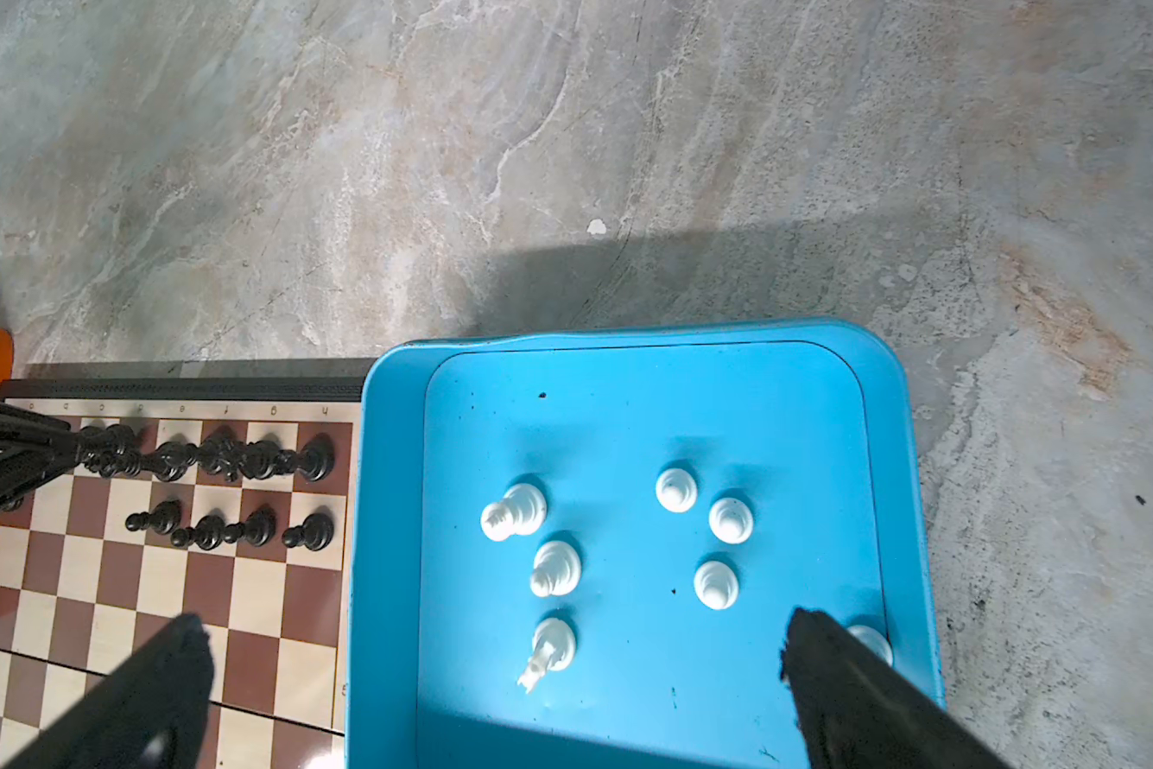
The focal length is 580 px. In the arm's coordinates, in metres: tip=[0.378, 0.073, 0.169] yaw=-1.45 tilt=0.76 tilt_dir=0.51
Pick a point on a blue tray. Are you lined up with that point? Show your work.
Blue tray: at (653, 740)
Where the gripper would land if lowered straight down: (620, 531)
Offset right in the image ~ 0.008 m
Offset up in the image ~ -0.072 m
Image right, in the arm's axes = (cos(yaw), sin(yaw)) = (cos(-1.45), sin(-1.45)) = (0.121, -0.993)
Image up, in the arm's axes = (-sin(yaw), cos(yaw)) = (0.993, 0.121)
Move = offset right * image right + offset up * image up = 0.008 * (0.121, -0.993) + (-0.072) * (0.993, 0.121) = (-0.071, -0.017) m
New position = tip + move = (0.378, 0.073) + (-0.071, -0.017) = (0.307, 0.056) m
Length of the move = sqrt((-0.071)**2 + (-0.017)**2) = 0.073 m
Lined up (within 0.02 m)? 0.073 >= 0.02, so no
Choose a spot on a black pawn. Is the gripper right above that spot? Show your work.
Black pawn: at (313, 530)
Where the gripper would land if lowered straight down: (620, 531)
Offset right in the image ~ -0.136 m
Offset up in the image ~ -0.003 m
Image right, in the arm's axes = (cos(yaw), sin(yaw)) = (cos(-1.45), sin(-1.45)) = (0.121, -0.993)
Image up, in the arm's axes = (-sin(yaw), cos(yaw)) = (0.993, 0.121)
Move = offset right * image right + offset up * image up = -0.136 * (0.121, -0.993) + (-0.003) * (0.993, 0.121) = (-0.019, 0.135) m
New position = tip + move = (0.378, 0.073) + (-0.019, 0.135) = (0.359, 0.208) m
Length of the move = sqrt((-0.019)**2 + 0.135**2) = 0.136 m
Lined up (within 0.02 m)? 0.136 >= 0.02, so no
